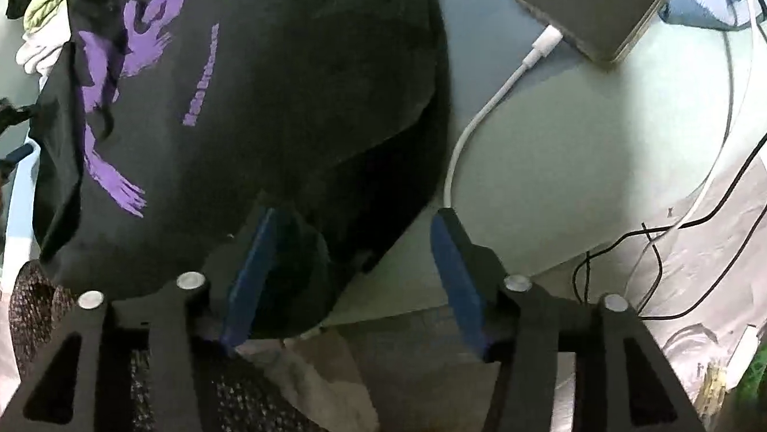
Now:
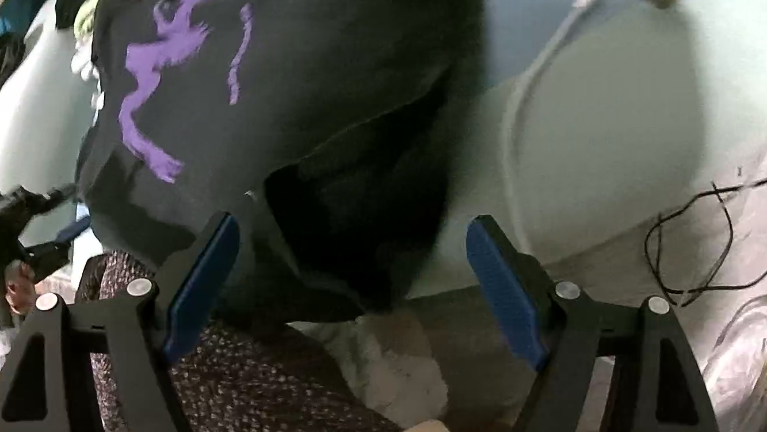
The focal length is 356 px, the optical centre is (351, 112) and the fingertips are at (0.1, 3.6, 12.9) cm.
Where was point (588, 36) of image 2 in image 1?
[532, 90]
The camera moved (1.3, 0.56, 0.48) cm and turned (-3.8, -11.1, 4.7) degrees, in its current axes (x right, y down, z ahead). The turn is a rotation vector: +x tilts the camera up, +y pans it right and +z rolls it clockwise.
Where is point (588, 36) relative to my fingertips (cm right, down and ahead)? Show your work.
Match in image 1: (532, 90)
Lens distortion: too large to triangulate
Estimated depth ≈ 14.1 cm
Right of the camera ≈ 11.4 cm
Down from the camera ≈ -3.7 cm
Offset = (right, down, depth) − fingertips = (11.4, -3.7, 14.1) − (0.1, 3.6, 12.9) = (11.3, -7.3, 1.2) cm
Between the fingers? no
